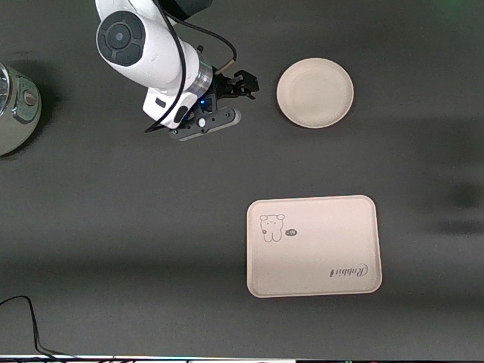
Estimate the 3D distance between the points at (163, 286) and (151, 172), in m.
0.27
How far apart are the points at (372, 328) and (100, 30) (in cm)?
79.9
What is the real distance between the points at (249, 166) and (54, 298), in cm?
53.2
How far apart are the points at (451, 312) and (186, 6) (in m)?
0.82
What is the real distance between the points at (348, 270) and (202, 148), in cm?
46.3
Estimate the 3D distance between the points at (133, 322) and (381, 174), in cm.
65.7
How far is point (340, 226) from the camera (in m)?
1.02
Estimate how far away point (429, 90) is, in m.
1.13
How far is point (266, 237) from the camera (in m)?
1.02
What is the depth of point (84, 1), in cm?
127.4
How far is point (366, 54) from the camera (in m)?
1.17
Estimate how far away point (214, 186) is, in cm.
106.7
